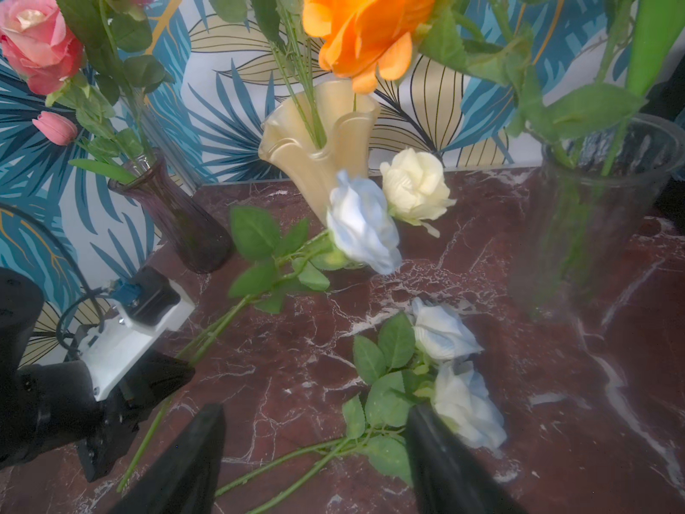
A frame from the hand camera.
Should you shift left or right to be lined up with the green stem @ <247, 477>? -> left
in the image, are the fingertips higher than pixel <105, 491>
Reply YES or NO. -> YES
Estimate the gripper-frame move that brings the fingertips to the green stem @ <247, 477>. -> left by 7.8 cm / down by 28.4 cm / forward by 13.0 cm
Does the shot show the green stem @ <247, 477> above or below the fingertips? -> below
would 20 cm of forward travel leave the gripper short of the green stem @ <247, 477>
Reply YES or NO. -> NO
